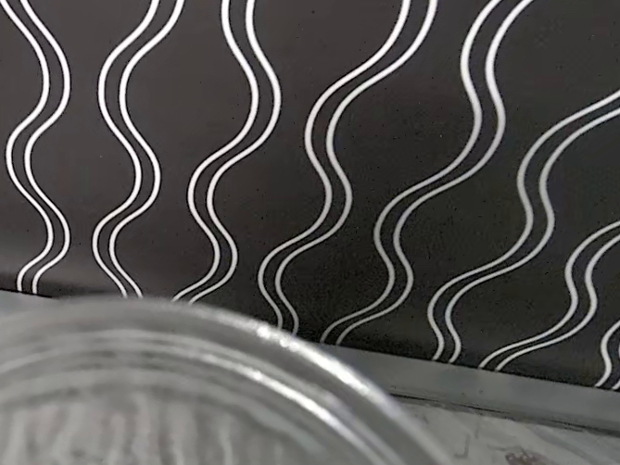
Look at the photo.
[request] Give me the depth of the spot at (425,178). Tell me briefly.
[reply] About 281 millimetres.
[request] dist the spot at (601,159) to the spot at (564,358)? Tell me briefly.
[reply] About 118 millimetres.
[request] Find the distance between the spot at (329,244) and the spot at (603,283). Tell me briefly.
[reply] Straight line: 120 millimetres.
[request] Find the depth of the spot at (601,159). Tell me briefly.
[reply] It's about 281 millimetres away.
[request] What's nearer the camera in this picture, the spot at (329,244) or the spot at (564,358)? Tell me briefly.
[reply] The spot at (329,244) is in front.
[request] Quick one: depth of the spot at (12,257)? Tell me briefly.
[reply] About 291 millimetres.
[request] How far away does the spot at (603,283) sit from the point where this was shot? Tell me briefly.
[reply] The depth is 326 millimetres.
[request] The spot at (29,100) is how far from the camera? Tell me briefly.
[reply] It's roughly 242 millimetres from the lens.
